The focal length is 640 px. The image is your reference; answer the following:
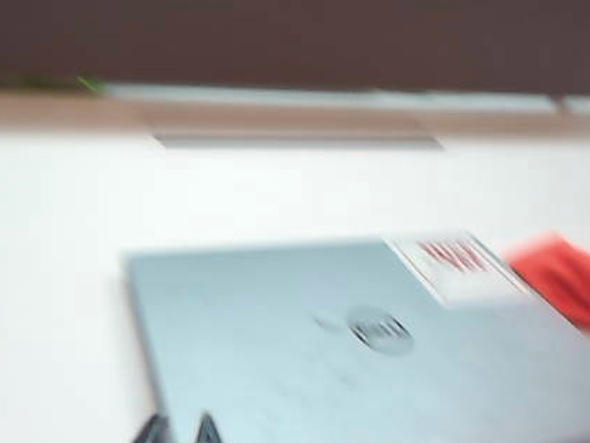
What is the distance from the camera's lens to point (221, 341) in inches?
16.63

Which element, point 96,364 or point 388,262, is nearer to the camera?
point 96,364

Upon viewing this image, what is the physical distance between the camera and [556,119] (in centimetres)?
105.4

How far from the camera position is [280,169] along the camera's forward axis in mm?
705

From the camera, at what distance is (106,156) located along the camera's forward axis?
2.134 feet

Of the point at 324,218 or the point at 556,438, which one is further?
the point at 324,218

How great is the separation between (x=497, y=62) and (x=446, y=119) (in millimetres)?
121

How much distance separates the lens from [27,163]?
60.5cm

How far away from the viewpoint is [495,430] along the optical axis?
0.409 m

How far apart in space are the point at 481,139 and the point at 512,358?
49.6 centimetres

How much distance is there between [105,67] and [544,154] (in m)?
0.591

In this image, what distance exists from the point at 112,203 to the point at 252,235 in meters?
0.132

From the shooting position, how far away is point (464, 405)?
42.1 cm

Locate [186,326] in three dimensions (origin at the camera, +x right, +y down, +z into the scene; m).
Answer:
(-0.073, 0.070, 0.429)

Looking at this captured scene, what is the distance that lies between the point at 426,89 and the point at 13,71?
1.884 feet

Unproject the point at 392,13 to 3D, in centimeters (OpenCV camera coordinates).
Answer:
(13.0, -27.8, 85.7)

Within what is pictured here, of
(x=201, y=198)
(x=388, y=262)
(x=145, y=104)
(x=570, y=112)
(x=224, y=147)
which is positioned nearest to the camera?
(x=388, y=262)

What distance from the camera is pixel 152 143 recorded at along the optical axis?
69.4cm

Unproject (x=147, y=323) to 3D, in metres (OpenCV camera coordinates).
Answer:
(-0.097, 0.067, 0.422)

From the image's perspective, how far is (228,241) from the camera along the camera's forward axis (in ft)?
1.841

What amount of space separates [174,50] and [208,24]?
0.172 feet

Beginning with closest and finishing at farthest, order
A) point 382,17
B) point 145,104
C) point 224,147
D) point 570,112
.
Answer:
point 224,147, point 145,104, point 382,17, point 570,112

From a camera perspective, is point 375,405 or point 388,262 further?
point 388,262
